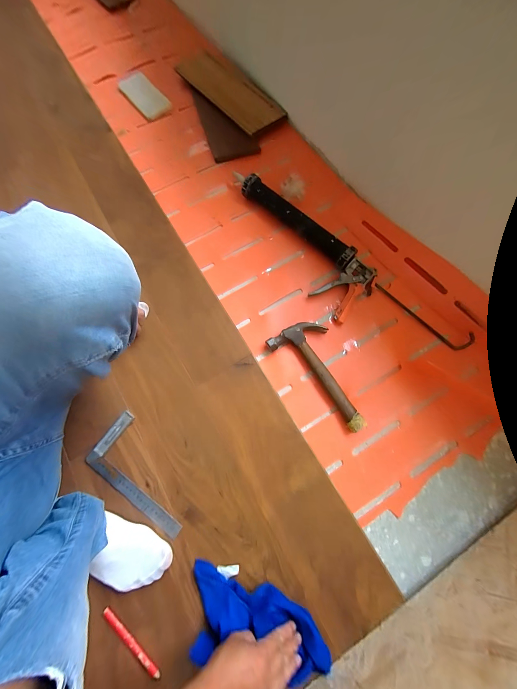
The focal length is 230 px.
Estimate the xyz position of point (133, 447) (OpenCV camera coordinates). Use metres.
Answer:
(-0.271, 0.224, 0.508)

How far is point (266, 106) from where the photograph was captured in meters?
0.769

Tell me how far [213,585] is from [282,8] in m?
1.374

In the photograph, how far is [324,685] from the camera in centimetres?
38.2

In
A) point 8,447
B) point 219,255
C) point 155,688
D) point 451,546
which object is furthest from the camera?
point 219,255

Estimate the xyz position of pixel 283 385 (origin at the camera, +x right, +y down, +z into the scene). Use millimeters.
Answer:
(60, 98, 560)

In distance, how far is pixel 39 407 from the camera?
0.253 meters

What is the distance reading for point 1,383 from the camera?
0.662 ft

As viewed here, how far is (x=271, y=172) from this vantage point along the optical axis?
2.407ft

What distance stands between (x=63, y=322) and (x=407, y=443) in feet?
2.069

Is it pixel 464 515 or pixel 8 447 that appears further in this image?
pixel 464 515

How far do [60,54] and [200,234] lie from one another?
3.160 ft

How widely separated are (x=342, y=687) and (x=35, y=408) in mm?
611

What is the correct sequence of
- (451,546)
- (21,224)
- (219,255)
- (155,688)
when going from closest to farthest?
(21,224) → (155,688) → (451,546) → (219,255)

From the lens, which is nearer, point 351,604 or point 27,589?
point 27,589

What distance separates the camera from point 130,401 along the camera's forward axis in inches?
21.27

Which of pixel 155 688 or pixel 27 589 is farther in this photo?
pixel 155 688

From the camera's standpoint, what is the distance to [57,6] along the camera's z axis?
0.962 m

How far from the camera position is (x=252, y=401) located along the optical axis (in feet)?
1.745

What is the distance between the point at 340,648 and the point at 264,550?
19.7cm

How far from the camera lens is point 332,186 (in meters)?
0.697

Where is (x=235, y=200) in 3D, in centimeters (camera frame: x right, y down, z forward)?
(-6.8, -43.1, 70.2)

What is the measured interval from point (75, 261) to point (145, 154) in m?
0.836
